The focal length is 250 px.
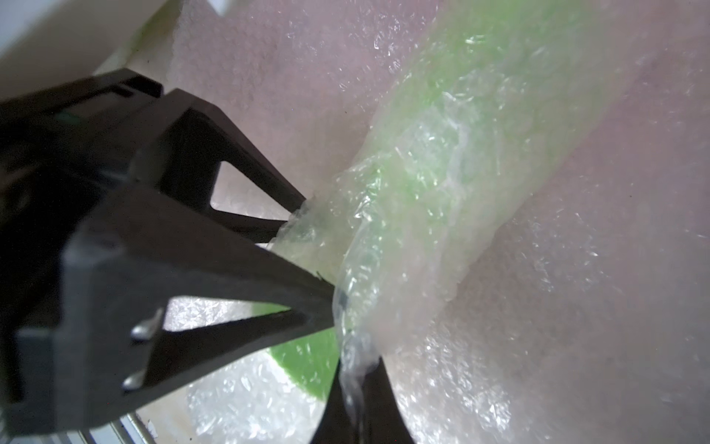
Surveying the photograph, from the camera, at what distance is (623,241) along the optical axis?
0.151 meters

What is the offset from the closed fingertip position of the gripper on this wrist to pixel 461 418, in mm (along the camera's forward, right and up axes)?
(69, 68, -72)

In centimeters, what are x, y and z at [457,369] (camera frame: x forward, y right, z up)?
(16.6, 6.7, -9.4)

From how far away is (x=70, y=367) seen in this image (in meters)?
0.057

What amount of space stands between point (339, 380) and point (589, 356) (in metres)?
0.171

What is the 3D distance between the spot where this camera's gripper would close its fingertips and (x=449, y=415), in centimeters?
11.8

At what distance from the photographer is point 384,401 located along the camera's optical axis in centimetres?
6.5

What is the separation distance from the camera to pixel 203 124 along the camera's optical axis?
0.349 feet

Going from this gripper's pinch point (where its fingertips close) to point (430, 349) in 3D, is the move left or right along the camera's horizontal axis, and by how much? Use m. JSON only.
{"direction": "right", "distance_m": 0.050}

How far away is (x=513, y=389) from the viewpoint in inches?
6.22

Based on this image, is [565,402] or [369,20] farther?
[369,20]

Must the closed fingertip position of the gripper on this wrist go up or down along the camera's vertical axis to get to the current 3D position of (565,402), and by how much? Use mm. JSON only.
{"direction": "down", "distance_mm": 55}

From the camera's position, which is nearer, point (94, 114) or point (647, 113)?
point (94, 114)

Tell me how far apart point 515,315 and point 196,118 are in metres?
0.203

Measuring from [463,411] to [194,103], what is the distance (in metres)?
0.223

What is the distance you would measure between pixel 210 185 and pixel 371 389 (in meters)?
0.110

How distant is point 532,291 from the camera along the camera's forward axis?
15.8 cm

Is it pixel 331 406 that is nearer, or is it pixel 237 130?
pixel 331 406

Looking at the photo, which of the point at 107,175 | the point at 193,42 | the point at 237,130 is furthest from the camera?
the point at 193,42

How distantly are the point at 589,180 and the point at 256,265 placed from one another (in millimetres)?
185

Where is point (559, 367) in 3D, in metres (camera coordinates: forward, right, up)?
(0.154, 0.125, -0.087)

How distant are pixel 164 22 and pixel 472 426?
430 millimetres

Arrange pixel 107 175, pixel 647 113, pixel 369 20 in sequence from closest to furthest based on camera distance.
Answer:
pixel 107 175 < pixel 647 113 < pixel 369 20

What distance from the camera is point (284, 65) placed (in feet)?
0.715

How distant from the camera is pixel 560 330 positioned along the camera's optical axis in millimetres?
155

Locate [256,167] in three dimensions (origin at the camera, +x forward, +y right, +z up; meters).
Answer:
(0.119, -0.048, 0.023)

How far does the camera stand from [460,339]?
16.7cm
